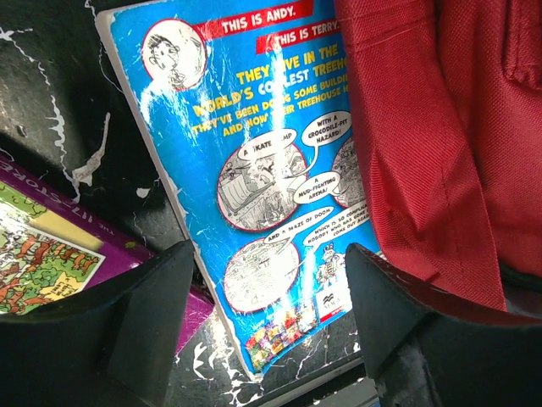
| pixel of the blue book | column 271, row 170 |
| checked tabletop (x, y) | not in frame |
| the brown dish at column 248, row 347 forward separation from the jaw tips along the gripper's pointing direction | not in view |
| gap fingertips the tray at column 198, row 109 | not in view |
